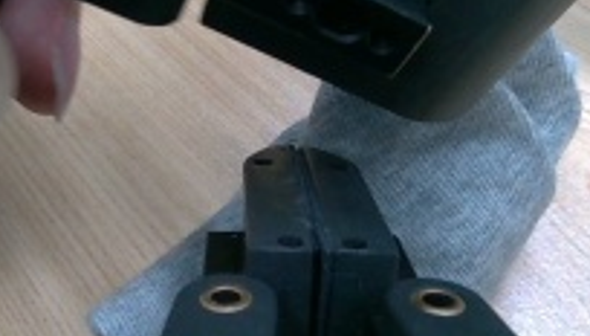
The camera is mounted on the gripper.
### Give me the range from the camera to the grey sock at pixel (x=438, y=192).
115 millimetres

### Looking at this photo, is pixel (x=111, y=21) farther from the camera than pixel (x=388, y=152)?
yes

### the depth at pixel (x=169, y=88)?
163 millimetres

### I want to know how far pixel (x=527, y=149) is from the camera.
118 millimetres

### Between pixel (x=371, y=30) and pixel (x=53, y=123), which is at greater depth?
pixel (x=53, y=123)

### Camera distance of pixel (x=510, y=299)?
124 millimetres

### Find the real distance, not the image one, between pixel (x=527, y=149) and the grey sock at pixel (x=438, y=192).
18 millimetres

